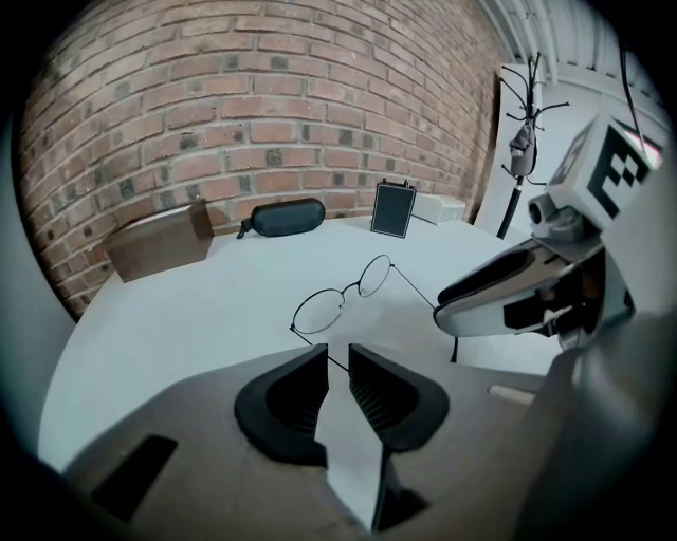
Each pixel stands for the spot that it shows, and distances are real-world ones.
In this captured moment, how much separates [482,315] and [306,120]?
1.557ft

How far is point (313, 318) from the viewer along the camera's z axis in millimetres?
173

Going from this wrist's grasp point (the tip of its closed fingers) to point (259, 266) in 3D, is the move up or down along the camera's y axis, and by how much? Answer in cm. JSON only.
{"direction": "up", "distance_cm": 5.4}

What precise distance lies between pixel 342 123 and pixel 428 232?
388 mm

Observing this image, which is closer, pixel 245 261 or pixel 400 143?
pixel 245 261

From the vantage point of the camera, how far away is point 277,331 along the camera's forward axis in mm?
155

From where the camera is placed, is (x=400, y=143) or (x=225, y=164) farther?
(x=400, y=143)

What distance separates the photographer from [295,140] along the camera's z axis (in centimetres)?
31.7

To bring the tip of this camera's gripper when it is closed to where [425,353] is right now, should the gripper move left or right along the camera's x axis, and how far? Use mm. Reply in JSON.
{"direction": "right", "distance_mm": 81}

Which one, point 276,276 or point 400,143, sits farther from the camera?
point 400,143

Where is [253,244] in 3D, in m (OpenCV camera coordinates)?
(-0.177, -0.046, 0.305)

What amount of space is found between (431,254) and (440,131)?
0.621 meters

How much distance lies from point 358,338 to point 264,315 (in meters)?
0.107

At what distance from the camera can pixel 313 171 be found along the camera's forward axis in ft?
1.253

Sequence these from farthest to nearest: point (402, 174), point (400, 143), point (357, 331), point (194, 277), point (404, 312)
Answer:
point (402, 174) → point (400, 143) → point (194, 277) → point (404, 312) → point (357, 331)

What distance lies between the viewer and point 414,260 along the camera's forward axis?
0.290m

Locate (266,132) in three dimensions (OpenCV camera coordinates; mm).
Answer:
(-164, -303, 277)

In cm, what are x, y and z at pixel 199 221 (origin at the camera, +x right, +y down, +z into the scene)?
(-26.9, -8.8, 24.4)

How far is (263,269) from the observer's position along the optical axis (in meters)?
0.239

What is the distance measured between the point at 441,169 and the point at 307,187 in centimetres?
65.3

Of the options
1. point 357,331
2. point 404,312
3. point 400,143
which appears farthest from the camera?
point 400,143

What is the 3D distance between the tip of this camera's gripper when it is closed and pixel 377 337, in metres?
0.060

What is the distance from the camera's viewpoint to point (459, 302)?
0.327ft

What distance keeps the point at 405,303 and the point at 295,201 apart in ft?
0.988

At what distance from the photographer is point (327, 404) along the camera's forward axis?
0.337 feet

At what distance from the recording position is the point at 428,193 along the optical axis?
25.52 inches

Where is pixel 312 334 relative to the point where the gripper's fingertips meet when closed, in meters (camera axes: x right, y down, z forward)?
(-0.035, 0.016, 0.045)
